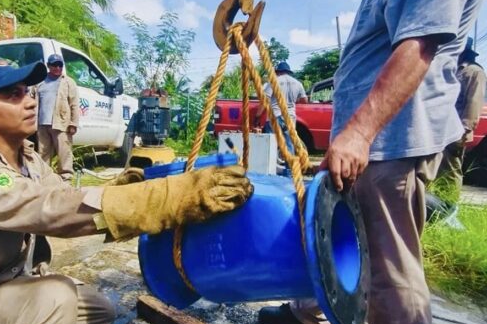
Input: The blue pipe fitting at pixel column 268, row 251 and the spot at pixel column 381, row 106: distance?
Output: The distance of the blue pipe fitting at pixel column 268, row 251 from the spot at pixel column 381, row 106 is about 0.55 meters.
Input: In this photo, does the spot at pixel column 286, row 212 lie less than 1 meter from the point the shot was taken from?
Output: No.
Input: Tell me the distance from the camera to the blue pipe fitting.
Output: In this image, the depth of the blue pipe fitting is roughly 1.33 meters.
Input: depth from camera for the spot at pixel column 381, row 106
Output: The camera sees the spot at pixel column 381, row 106 at a depth of 1.37 meters.
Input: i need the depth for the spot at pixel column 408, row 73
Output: Looking through the camera, the spot at pixel column 408, row 73 is about 1.36 meters away.
